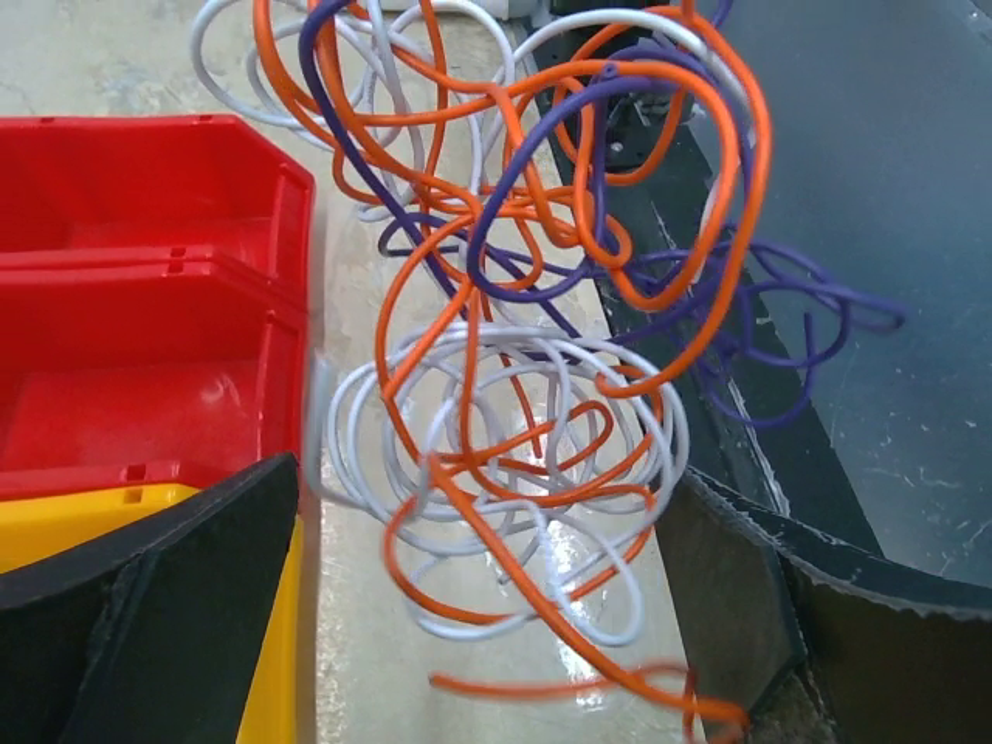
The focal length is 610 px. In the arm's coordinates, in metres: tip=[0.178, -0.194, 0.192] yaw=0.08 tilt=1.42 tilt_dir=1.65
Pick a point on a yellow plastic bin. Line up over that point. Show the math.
Yellow plastic bin: at (39, 527)
Spot straight below the gripper: (471, 626)
Gap right in the picture ≈ -0.175 m
Gap up in the picture ≈ 0.021 m
Picture right, in the arm's axes = (cos(yaw), sin(yaw)) = (cos(0.08), sin(0.08)) = (0.997, 0.080)
Picture up, in the arm's axes = (-sin(yaw), cos(yaw)) = (-0.080, 0.997)
Move = gap right × picture right + gap up × picture up = -0.175 × (0.997, 0.080) + 0.021 × (-0.080, 0.997) = (-0.176, 0.007) m
Target = tip + move = (0.178, -0.194) + (-0.176, 0.007) = (0.002, -0.187) m
Distance to move = √((-0.176)² + 0.007²) = 0.176 m
Already lined up (within 0.02 m)? 0.176 ≥ 0.02, so no
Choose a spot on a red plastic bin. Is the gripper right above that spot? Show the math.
Red plastic bin: at (146, 372)
Spot straight below the gripper: (471, 626)
Gap right in the picture ≈ -0.198 m
Gap up in the picture ≈ 0.138 m
Picture right, in the arm's axes = (cos(yaw), sin(yaw)) = (cos(0.08), sin(0.08)) = (0.997, 0.080)
Picture up, in the arm's axes = (-sin(yaw), cos(yaw)) = (-0.080, 0.997)
Move = gap right × picture right + gap up × picture up = -0.198 × (0.997, 0.080) + 0.138 × (-0.080, 0.997) = (-0.208, 0.122) m
Target = tip + move = (0.178, -0.194) + (-0.208, 0.122) = (-0.030, -0.072) m
Distance to move = √((-0.208)² + 0.122²) = 0.241 m
Lined up (within 0.02 m)? 0.241 ≥ 0.02, so no
